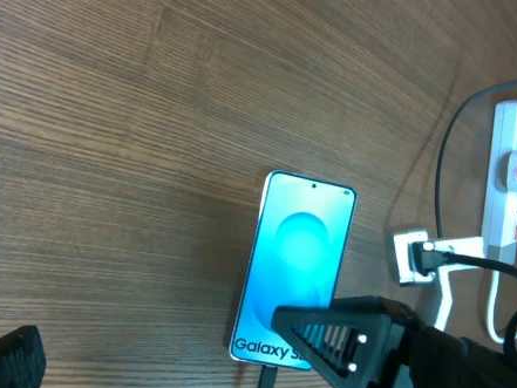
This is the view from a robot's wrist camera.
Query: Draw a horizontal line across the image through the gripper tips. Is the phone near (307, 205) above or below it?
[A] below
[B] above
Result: B
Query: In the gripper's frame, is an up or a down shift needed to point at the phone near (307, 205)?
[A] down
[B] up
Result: A
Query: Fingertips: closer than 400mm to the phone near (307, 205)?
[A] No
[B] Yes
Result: B
